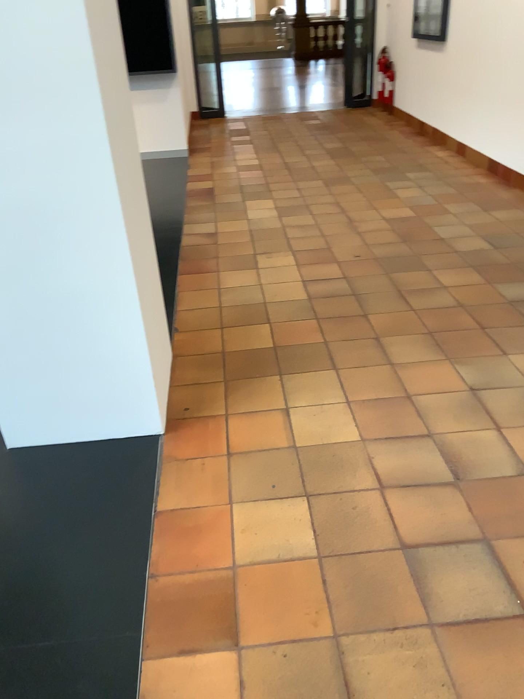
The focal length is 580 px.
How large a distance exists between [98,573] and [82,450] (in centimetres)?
59

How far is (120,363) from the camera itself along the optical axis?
2.05 metres

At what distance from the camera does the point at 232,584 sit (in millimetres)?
1649

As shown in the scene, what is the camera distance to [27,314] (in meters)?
1.92

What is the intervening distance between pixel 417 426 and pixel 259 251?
2033 mm

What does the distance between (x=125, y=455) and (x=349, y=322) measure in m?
1.37

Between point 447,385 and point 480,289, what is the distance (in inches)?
40.9

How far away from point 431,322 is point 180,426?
1.41 metres

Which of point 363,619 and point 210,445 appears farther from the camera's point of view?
point 210,445

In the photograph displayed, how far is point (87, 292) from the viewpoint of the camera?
74.9 inches

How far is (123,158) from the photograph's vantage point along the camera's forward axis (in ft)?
7.40

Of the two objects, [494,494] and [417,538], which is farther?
[494,494]

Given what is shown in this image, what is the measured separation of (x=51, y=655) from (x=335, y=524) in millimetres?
870

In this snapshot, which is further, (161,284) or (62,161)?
(161,284)

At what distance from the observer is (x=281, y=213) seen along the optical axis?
4.60 meters

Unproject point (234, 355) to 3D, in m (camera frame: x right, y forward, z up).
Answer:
(-0.12, 2.76, -0.06)

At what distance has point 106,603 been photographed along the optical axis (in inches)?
63.8

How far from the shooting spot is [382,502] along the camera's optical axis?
74.3 inches

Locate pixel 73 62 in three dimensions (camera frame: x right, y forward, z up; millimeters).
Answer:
(-512, 1587, 763)

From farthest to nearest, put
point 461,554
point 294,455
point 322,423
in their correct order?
point 322,423 → point 294,455 → point 461,554

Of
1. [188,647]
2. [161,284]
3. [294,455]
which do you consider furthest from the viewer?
[161,284]

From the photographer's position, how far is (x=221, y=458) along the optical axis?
2125 millimetres

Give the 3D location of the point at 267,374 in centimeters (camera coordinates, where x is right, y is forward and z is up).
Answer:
(3, 260, -14)
